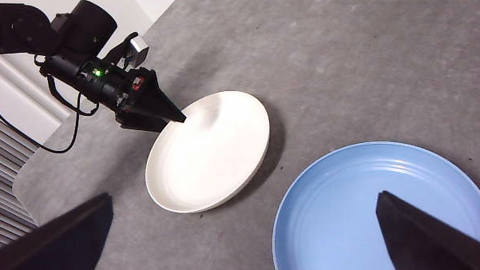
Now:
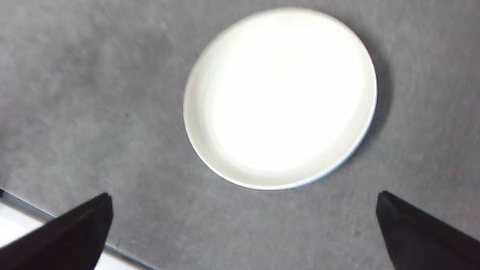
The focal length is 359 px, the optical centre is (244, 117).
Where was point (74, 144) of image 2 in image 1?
[146, 232]
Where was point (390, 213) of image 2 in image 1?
on the gripper
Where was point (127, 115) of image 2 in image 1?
[201, 215]
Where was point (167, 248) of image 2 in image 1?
out of view
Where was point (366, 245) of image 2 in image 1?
out of view
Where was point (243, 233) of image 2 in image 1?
out of view
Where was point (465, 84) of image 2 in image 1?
out of view
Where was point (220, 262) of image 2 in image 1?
out of view
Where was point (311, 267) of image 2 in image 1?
out of view
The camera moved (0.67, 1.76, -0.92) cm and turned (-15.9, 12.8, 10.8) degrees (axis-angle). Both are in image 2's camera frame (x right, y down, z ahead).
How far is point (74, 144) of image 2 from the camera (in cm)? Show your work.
Same point in image 1: (146, 232)
Lens distortion: small
Without the rotation = (146, 232) rotated by (15.9, -12.8, -10.8) degrees = (77, 158)
Shift in y = 158 − 144 = 14 px
Pixels from centre = 158 − 117 = 41 px
Depth = (focal length × move down − pixels from centre × move ahead) / shift = (359 × 1.76 − 41 × (-0.92)) / 14 = (631.84 − (-37.72)) / 14 = 669.56 / 14 = 47.8 cm
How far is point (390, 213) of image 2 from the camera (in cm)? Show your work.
Same point in image 1: it moves with the camera, so can't triangulate
Estimated depth ≈ 11.1 cm
